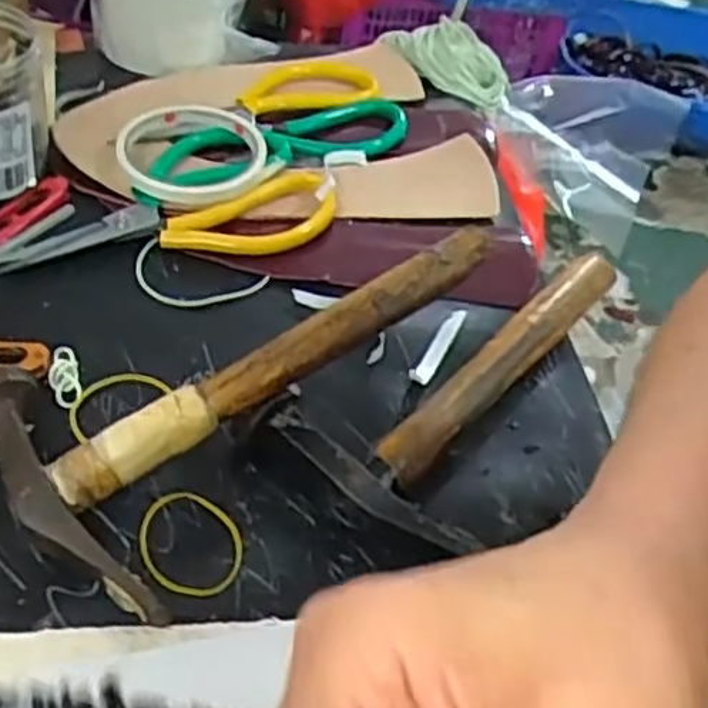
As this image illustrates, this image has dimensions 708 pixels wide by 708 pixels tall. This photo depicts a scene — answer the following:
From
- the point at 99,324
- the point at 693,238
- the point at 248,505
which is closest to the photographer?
the point at 248,505

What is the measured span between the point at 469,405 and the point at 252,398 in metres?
0.111

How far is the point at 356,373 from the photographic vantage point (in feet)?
1.465

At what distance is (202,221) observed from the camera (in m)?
0.494

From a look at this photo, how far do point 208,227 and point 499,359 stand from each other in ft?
0.580

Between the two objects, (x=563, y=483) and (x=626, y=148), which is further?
(x=626, y=148)

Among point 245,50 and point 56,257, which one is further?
point 245,50

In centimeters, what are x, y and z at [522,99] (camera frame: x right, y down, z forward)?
(15.1, -22.9, 80.2)

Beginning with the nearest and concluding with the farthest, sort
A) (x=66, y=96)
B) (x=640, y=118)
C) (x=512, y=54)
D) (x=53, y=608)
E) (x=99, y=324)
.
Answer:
(x=53, y=608)
(x=99, y=324)
(x=66, y=96)
(x=640, y=118)
(x=512, y=54)

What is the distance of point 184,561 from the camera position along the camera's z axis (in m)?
0.362

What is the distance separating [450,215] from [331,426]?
0.189 m

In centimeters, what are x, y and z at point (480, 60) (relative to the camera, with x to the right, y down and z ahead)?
(9.8, -22.6, 68.2)

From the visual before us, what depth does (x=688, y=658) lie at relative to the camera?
0.567 ft

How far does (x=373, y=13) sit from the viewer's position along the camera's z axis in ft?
6.156

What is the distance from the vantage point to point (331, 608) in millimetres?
175

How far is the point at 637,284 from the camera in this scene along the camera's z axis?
71.36 inches

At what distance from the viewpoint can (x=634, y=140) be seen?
861 mm

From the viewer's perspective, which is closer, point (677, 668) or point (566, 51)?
point (677, 668)

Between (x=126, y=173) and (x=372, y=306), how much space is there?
0.194 metres

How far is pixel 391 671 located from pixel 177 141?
0.444 meters

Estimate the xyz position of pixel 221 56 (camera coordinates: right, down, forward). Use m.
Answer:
(-0.096, -0.217, 0.634)

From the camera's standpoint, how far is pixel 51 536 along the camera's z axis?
33.2 cm

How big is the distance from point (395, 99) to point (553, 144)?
24.8 centimetres
